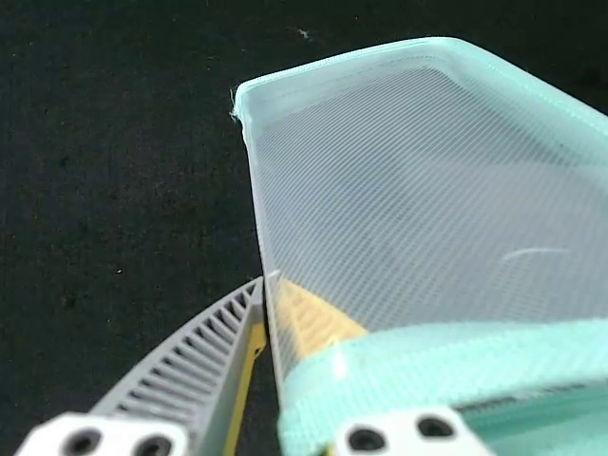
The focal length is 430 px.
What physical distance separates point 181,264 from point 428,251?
0.123 metres

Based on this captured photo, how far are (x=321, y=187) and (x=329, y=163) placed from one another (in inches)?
0.45

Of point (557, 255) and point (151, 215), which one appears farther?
point (151, 215)

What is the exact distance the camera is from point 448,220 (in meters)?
0.180

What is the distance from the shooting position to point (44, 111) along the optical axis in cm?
24.1

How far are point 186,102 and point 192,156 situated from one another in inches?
1.18

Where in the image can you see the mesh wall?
(427, 210)

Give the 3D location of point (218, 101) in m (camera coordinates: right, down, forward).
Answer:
(-0.040, -0.065, 0.231)

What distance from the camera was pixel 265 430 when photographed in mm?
212

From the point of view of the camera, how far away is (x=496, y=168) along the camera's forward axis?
0.182 metres

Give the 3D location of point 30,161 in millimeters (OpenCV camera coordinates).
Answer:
(-145, -33, 238)

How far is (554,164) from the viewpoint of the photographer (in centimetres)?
18.0

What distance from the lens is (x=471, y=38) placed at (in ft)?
0.721

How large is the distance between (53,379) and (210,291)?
9.4 centimetres

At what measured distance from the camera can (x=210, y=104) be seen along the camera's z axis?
23.1cm

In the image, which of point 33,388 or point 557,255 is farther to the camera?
point 33,388

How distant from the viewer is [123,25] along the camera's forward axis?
0.794 feet
